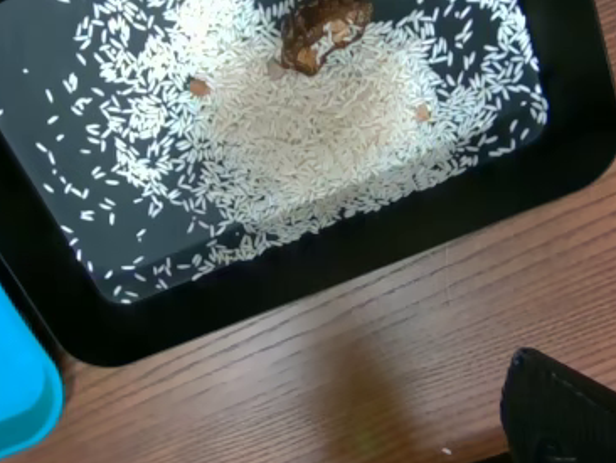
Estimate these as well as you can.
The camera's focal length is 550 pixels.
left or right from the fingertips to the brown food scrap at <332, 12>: right
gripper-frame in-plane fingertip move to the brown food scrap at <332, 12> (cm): right by 4, up by 4
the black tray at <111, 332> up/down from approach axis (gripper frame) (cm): down by 12
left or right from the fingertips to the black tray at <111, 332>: left
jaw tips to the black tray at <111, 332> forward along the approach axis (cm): 16
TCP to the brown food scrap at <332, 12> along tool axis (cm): 17
